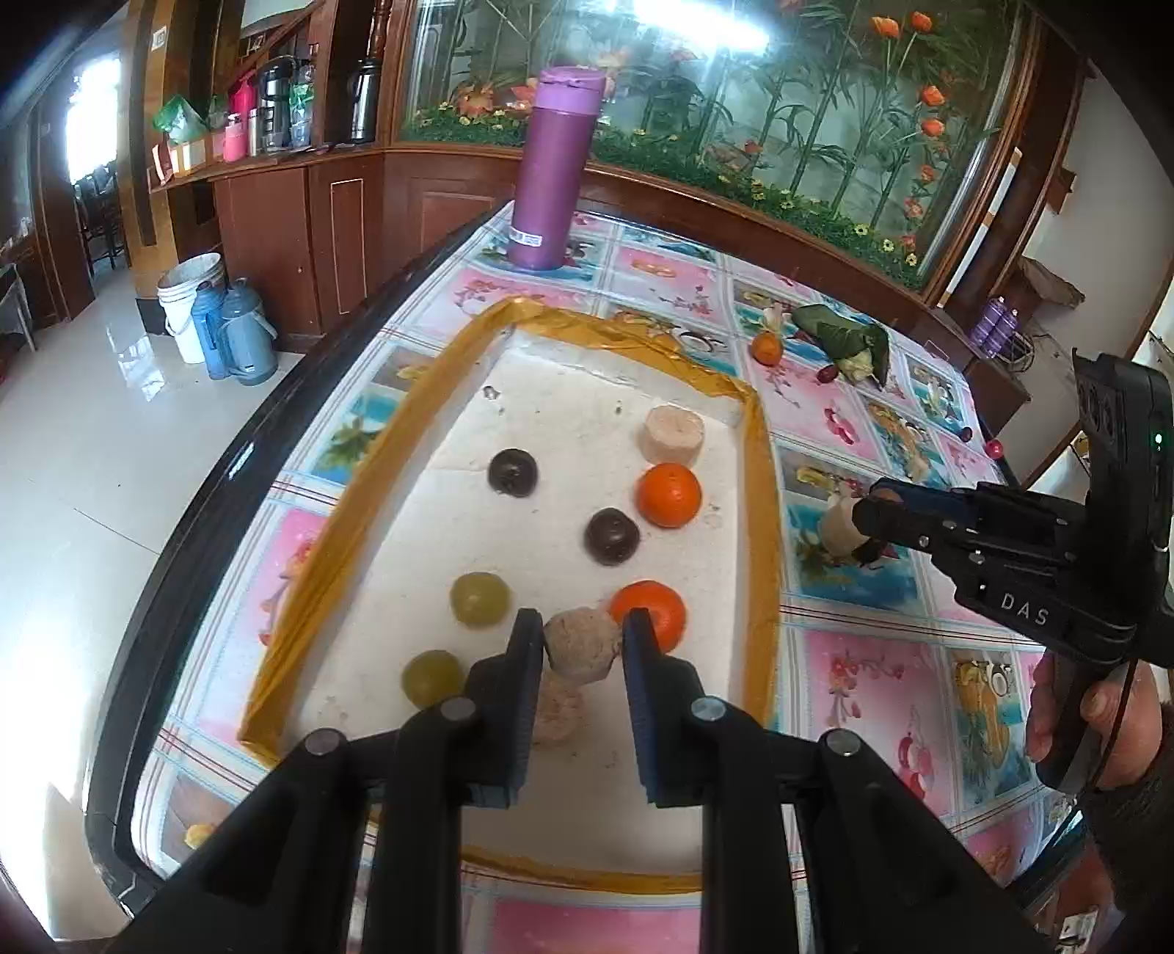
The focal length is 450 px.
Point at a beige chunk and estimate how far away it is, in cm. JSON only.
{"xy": [674, 432], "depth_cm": 25.5}
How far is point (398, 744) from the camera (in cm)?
6.4
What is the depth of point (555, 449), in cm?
26.2
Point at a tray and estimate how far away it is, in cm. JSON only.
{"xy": [564, 385], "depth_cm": 29.5}
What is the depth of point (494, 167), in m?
0.97
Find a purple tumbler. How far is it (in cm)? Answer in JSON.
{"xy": [544, 223], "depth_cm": 37.8}
